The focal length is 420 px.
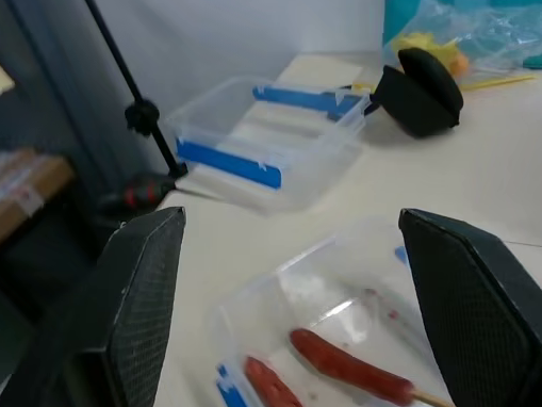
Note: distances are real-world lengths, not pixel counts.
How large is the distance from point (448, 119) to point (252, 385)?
35.6cm

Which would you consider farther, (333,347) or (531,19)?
(531,19)

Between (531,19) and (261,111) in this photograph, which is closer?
(531,19)

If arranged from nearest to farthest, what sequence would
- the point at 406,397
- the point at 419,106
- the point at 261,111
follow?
1. the point at 406,397
2. the point at 419,106
3. the point at 261,111

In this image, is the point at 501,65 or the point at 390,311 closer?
the point at 390,311

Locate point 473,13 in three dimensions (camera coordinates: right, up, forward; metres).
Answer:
(0.260, 0.245, 0.531)

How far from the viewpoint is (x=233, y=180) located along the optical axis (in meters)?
0.490

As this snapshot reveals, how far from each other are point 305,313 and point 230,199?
191mm

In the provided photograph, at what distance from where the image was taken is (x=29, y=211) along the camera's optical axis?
964 millimetres

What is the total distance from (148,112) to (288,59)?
292mm

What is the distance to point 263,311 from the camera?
0.298 meters

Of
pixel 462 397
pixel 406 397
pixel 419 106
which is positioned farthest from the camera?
pixel 419 106

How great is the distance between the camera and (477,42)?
0.512m

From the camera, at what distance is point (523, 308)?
62 mm

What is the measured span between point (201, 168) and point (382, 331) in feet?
1.034

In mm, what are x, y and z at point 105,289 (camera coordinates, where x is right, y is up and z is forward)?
(-25, -13, 64)

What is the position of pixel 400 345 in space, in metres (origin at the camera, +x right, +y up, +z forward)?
(0.087, -0.096, 0.286)

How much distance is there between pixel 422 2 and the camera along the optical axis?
59.6 cm

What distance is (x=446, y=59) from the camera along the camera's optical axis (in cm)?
53.0

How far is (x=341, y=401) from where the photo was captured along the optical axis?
26.3cm

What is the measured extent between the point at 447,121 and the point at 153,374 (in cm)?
46.7

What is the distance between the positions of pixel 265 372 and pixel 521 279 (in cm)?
23.5

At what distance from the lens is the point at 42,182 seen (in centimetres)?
97.7
